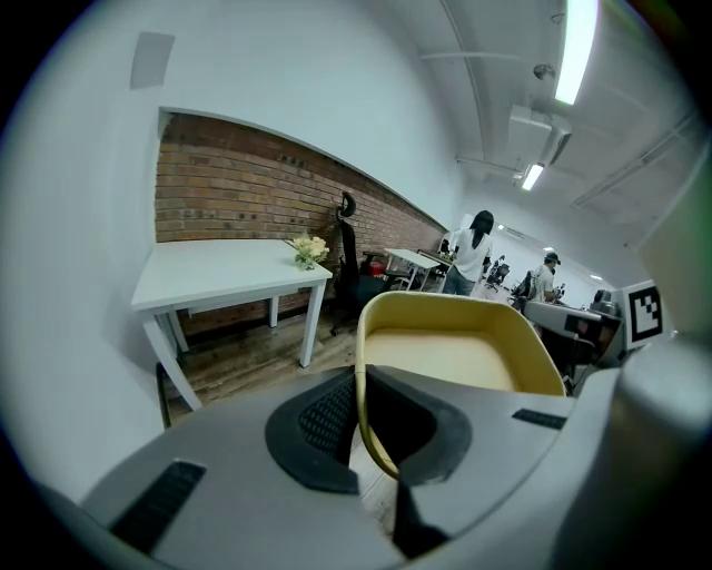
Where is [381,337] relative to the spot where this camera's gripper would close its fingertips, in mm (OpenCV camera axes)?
(15, -1, 48)

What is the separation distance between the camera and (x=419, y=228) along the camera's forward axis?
9.665 feet

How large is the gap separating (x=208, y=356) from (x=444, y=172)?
151.38 inches

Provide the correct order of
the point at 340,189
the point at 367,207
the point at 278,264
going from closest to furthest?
the point at 278,264, the point at 340,189, the point at 367,207

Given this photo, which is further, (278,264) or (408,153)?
(408,153)

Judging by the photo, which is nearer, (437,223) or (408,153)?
(408,153)

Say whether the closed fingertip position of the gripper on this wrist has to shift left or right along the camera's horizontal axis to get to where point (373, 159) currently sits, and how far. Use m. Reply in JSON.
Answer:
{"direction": "right", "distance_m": 0.125}

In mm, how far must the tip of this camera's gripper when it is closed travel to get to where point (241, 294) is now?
609

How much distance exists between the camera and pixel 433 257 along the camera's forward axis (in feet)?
10.518

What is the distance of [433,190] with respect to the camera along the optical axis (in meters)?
2.399

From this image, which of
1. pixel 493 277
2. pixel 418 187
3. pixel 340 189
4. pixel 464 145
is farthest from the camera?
pixel 493 277

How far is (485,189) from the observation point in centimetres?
353.8

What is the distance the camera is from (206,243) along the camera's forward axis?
74.3cm

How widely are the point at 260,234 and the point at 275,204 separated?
22.6 cm

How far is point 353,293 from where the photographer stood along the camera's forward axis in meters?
1.367

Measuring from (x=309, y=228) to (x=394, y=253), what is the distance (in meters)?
1.122

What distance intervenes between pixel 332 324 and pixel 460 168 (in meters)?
4.039

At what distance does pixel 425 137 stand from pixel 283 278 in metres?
2.329

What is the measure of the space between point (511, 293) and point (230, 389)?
7.404 meters

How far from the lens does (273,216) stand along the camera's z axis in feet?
3.399

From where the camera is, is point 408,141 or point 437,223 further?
point 437,223

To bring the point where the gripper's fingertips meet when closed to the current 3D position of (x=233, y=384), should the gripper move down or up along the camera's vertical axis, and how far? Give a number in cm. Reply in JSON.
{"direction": "down", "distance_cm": 57.2}

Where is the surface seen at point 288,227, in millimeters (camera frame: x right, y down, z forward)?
(-511, -418, 1163)

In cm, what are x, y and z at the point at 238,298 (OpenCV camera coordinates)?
(-44.8, 5.7, 55.5)

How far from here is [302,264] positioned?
834 mm

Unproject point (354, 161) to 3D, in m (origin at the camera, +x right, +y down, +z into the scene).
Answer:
(-0.026, -0.941, 1.131)

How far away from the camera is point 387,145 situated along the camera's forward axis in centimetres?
127.2
